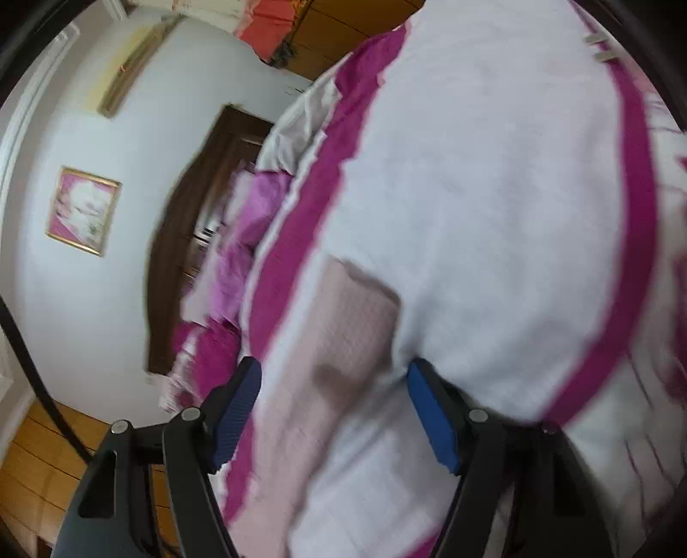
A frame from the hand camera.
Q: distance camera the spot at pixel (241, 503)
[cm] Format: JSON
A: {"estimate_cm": 31.1}
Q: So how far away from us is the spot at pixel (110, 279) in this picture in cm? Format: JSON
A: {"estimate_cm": 147.8}
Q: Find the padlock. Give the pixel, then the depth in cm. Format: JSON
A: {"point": null, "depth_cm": null}
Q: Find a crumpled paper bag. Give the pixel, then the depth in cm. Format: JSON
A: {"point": null, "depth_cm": null}
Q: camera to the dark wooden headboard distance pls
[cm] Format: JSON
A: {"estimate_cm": 153.2}
